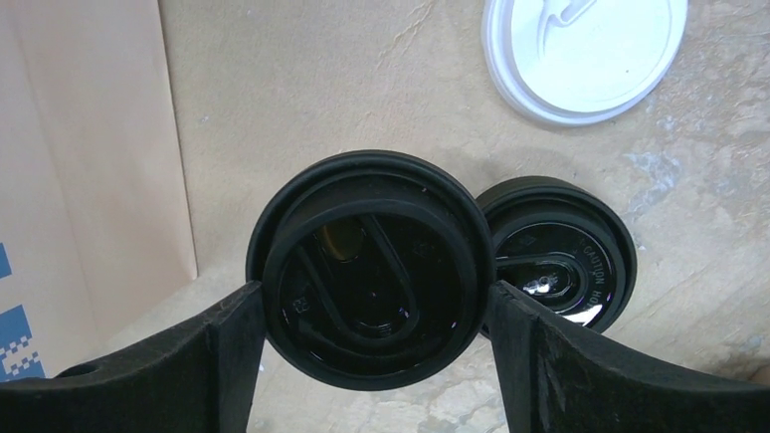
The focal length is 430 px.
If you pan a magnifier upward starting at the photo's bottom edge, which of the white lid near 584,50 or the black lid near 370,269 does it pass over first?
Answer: the black lid
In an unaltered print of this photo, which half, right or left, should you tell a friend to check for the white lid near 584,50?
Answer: right
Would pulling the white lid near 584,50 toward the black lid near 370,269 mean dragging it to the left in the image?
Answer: yes
